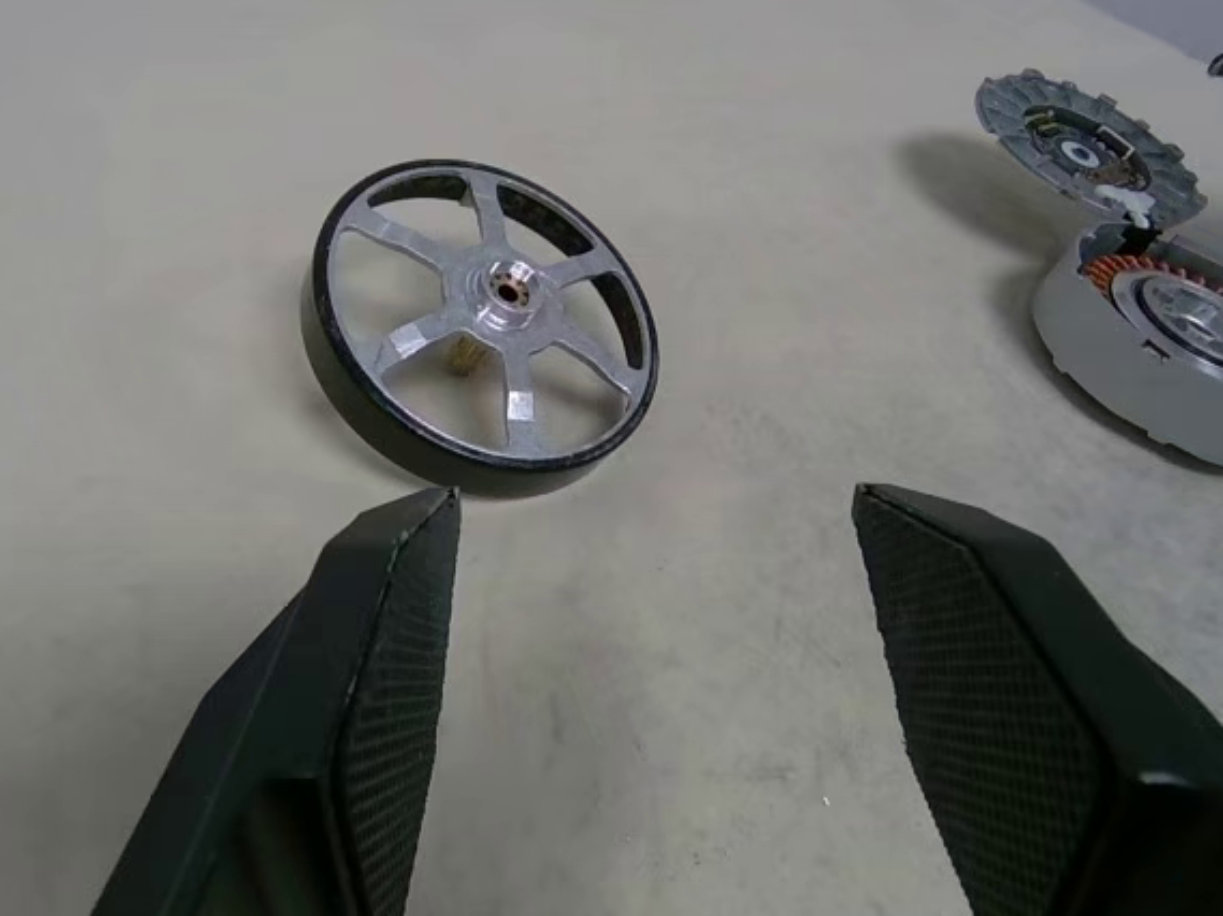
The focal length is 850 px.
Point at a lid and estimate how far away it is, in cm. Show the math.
Location: (1101, 155)
Edge pixels: (993, 80), (1189, 218)
Span in the image = √((1189 - 993)² + (218 - 80)²) = 240 px
True span ≈ 8.4 cm
Distance from the camera = focal length · true span / span in the image = 850 · 8.4 / 240 = 29.8 cm
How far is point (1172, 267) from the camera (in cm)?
29.3
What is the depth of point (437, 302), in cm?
19.8
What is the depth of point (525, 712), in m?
0.147
